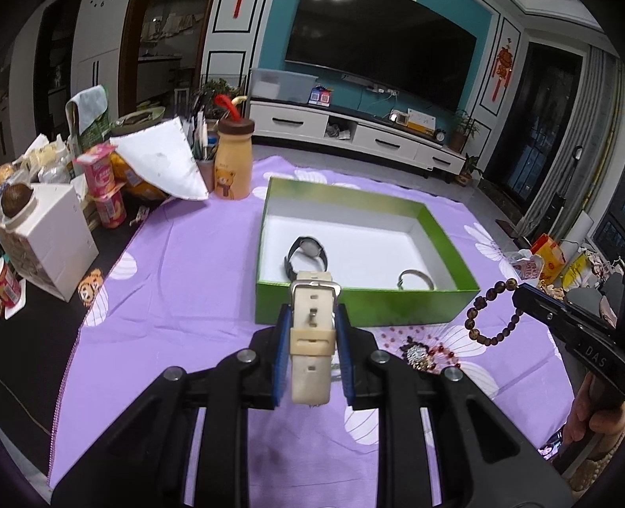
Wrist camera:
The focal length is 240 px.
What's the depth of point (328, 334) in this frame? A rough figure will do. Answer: 110 mm
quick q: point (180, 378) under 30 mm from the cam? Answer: no
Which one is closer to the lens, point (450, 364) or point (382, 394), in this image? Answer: point (382, 394)
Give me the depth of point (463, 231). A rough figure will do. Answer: 529 mm
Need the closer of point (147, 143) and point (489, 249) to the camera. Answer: point (147, 143)
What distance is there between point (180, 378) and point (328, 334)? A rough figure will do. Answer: 69 mm
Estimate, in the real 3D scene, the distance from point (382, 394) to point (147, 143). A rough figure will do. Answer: 488 mm
